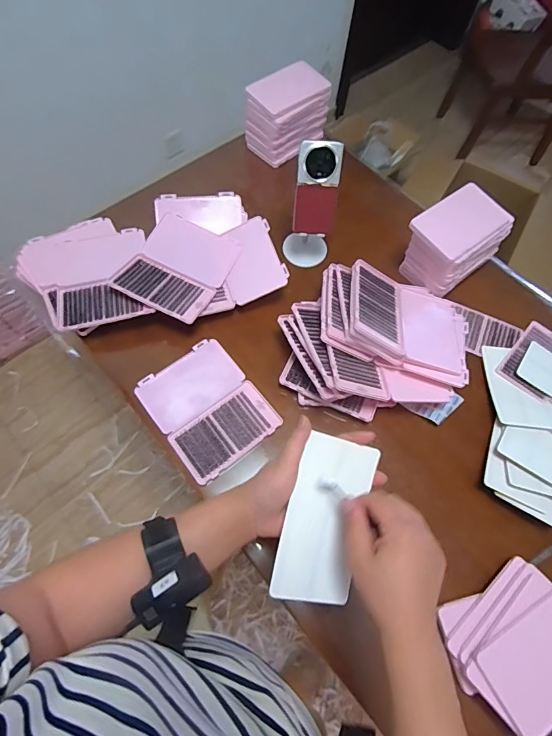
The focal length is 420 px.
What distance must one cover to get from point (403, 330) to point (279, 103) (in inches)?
23.71

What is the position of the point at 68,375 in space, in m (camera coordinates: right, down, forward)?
(-0.850, 0.031, 1.683)

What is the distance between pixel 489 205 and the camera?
0.80 meters

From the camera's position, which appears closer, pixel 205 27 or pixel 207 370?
pixel 207 370

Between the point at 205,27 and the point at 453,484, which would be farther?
the point at 205,27

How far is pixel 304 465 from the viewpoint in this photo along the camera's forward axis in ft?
1.51

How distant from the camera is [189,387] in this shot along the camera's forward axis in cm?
78.2

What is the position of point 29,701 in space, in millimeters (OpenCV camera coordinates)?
(-144, 193, 245)

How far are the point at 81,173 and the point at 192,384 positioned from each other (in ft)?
4.38

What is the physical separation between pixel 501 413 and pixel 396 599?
0.50m

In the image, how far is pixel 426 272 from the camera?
0.85 m

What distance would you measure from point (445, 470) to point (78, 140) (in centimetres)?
166.3

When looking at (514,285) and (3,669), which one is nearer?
(3,669)

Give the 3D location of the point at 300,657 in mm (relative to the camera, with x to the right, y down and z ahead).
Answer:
(73, 891, 1315)

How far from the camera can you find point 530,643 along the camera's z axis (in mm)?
587

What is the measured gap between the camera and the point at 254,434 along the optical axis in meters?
0.74

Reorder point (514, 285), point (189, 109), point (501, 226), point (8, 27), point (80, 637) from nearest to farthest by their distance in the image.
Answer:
point (80, 637)
point (501, 226)
point (514, 285)
point (8, 27)
point (189, 109)

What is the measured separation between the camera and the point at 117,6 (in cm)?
130.7

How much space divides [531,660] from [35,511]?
4.817ft

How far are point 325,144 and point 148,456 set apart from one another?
4.078ft

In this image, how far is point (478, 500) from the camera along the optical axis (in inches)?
28.23

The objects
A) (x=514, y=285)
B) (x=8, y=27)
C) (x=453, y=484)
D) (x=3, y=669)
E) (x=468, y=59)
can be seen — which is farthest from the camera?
(x=468, y=59)

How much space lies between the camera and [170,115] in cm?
169.3
